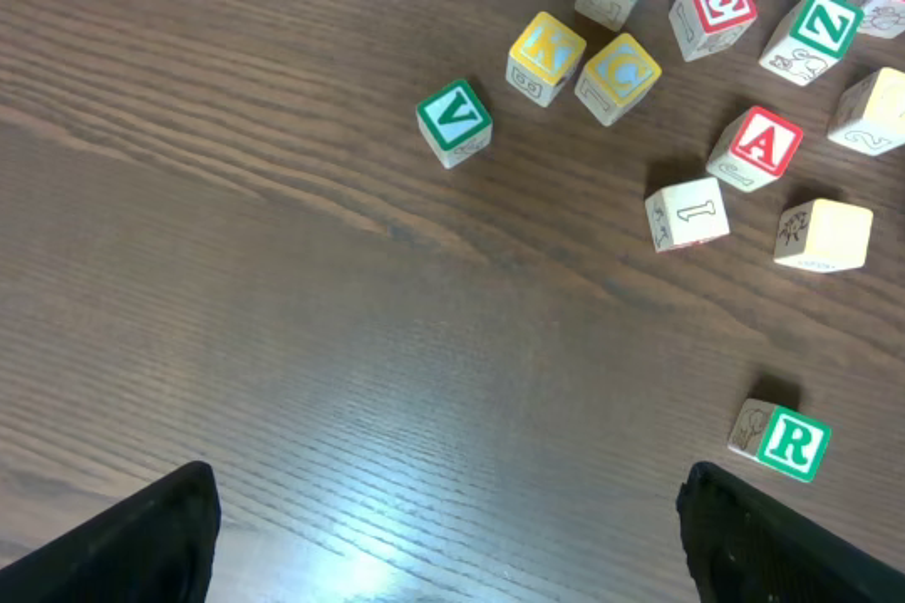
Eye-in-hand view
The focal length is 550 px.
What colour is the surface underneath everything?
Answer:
The surface is dark brown.
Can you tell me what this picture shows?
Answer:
Small alphabet blocks are scattered over a dark wooden surface, with two black gripper fingers reaching in from the bottom corners.
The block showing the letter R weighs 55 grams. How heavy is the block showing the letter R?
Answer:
55 grams.
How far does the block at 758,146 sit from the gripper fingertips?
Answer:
about 26.6 cm
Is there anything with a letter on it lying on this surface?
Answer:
Yes, several of the blocks have letters on them.
